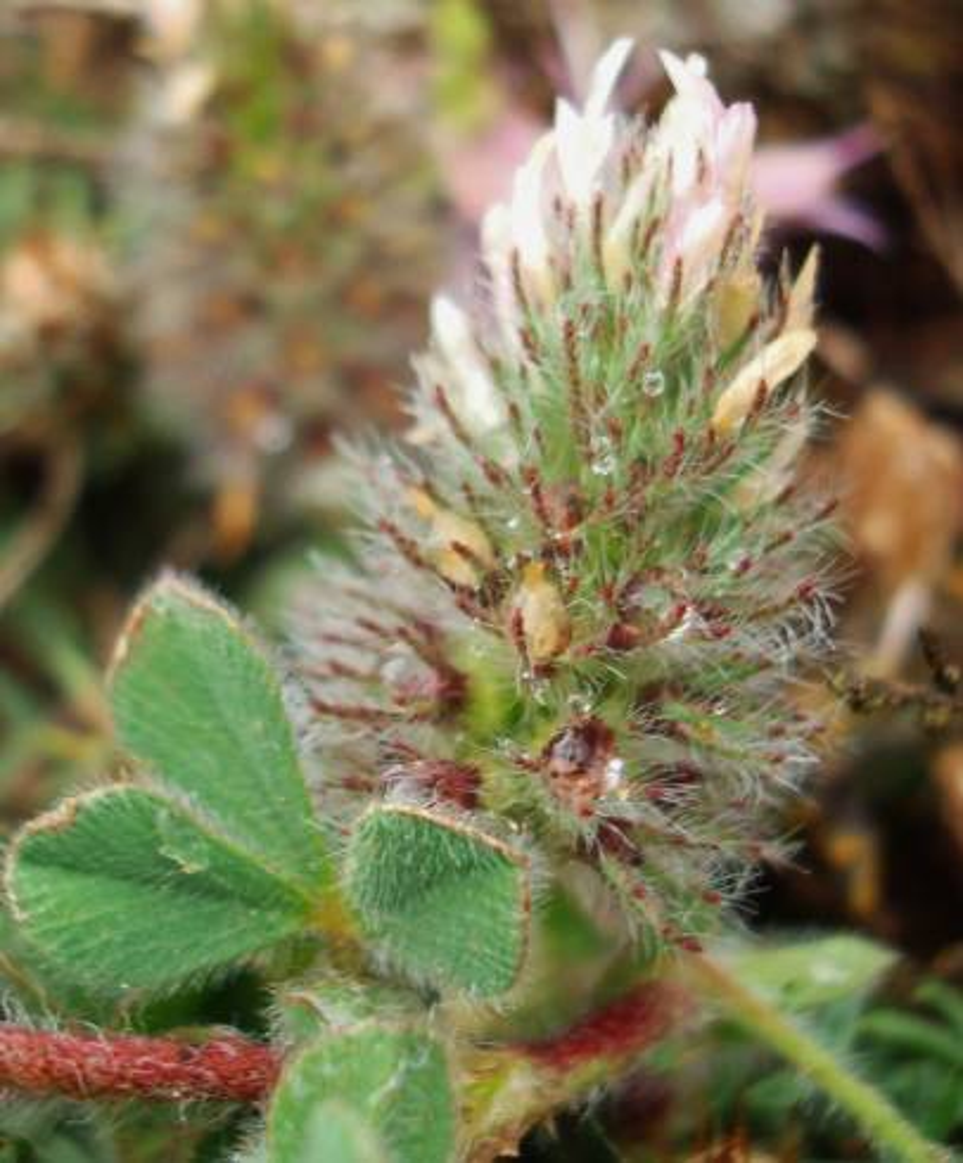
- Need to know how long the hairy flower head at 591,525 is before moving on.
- About 1.8 cm
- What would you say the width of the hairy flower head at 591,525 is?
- About 1.0 cm
